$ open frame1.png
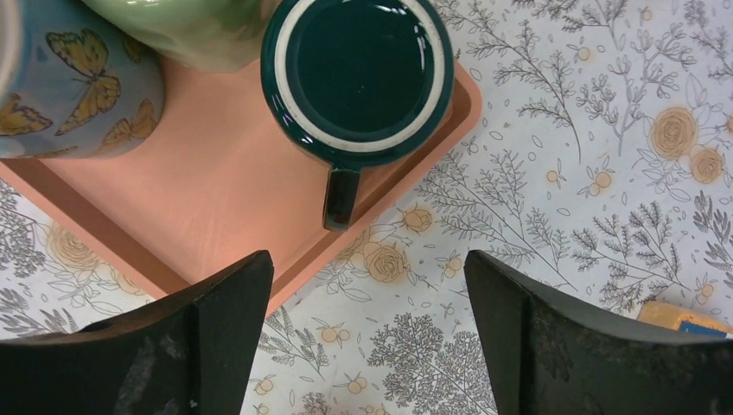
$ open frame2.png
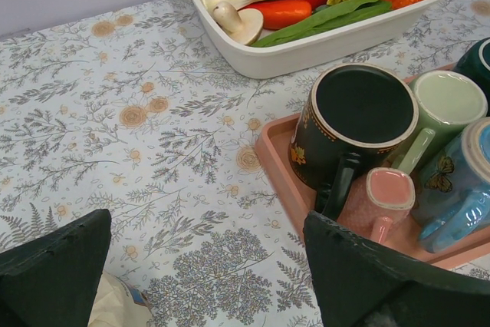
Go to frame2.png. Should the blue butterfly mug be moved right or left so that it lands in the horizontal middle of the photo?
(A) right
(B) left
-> (B)
